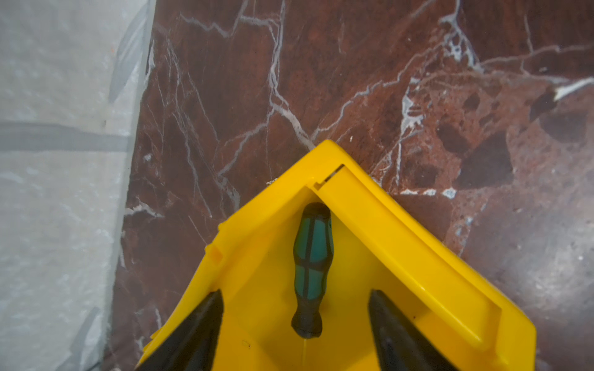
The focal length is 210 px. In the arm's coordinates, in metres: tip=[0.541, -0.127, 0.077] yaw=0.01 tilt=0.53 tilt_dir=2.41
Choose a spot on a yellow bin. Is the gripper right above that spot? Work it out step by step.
Yellow bin: at (402, 231)
Spot straight below the gripper: (329, 249)
Error right in the picture ≈ 0.042 m
Error up in the picture ≈ 0.032 m
Picture right, in the arm's axes = (cos(yaw), sin(yaw)) = (cos(0.01), sin(0.01)) = (1.000, 0.010)
Picture up, in the arm's axes = (-sin(yaw), cos(yaw)) = (-0.010, 1.000)
Move = error right · picture right + error up · picture up = 0.042 · (1.000, 0.010) + 0.032 · (-0.010, 1.000) = (0.042, 0.032) m
Target = tip + move = (0.541, -0.127) + (0.042, 0.032) = (0.583, -0.095) m
Distance to move = √(0.042² + 0.032²) = 0.053 m
Lined up (within 0.02 m)? 0.053 ≥ 0.02, so no
